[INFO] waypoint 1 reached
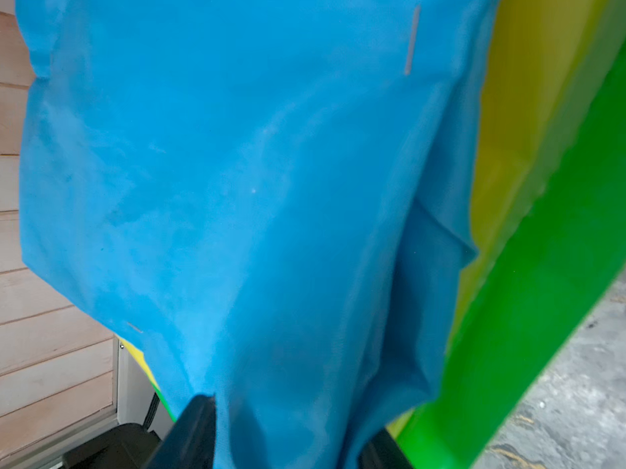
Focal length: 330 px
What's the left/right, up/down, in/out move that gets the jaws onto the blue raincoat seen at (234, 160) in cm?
1.7 cm to the left, then 5.8 cm up, then 3.9 cm forward

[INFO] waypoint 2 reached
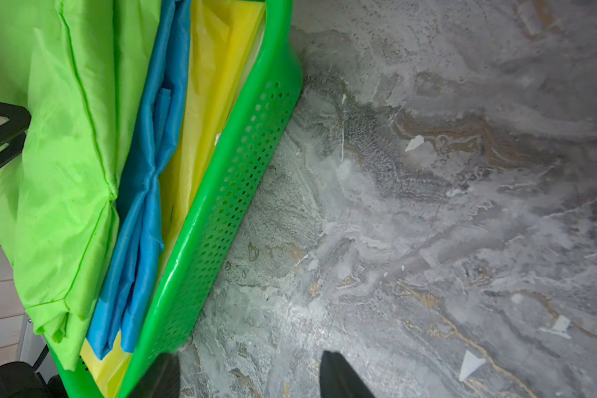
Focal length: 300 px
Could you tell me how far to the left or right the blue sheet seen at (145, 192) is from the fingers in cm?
7.2 cm to the left

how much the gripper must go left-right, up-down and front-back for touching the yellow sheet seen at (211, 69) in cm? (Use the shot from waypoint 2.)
3.1 cm to the left, then 7.0 cm up, then 14.4 cm forward

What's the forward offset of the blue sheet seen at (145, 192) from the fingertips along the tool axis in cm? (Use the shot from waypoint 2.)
Approx. 11.0 cm

